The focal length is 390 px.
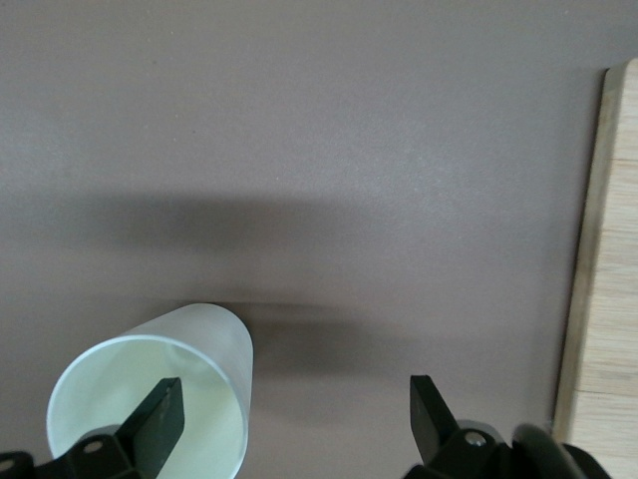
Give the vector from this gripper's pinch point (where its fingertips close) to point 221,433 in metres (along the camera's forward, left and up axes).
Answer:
(0.011, 0.035, -0.028)

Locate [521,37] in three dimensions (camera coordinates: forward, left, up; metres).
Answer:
(0.210, -0.110, 0.112)

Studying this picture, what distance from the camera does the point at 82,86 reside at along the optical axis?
0.21 m

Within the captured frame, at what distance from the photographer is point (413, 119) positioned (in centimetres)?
21.4

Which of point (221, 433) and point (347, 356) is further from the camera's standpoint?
point (347, 356)

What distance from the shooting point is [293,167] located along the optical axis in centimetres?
21.6

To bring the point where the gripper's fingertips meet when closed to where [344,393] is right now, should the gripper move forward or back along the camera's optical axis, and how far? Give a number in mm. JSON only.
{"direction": "forward", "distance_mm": 66}

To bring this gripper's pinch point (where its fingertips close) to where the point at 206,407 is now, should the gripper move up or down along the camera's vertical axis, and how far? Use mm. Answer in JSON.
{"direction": "down", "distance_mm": 28}

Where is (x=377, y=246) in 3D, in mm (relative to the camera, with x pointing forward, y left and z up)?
(221, -32, -3)

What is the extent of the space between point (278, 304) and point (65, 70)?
174 mm

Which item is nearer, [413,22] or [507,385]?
[413,22]

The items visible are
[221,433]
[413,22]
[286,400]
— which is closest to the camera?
[221,433]

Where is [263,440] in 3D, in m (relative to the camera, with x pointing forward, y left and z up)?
(0.232, 0.035, -0.121)

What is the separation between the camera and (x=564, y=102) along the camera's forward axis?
214 millimetres

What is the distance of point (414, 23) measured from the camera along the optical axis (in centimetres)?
20.9

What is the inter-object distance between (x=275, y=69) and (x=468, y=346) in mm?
194

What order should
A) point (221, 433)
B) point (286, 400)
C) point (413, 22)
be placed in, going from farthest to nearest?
point (286, 400) → point (413, 22) → point (221, 433)

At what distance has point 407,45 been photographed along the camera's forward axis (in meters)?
0.21

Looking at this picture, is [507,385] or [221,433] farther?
[507,385]

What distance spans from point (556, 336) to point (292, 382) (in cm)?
16.0

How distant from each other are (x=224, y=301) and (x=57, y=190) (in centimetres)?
11.3

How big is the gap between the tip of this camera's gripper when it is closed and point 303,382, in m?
0.07

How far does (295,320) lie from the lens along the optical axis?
22.5cm

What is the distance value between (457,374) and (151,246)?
0.19m

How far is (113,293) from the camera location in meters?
0.22

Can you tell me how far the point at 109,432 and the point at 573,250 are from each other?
0.24 meters

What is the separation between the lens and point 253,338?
0.741ft
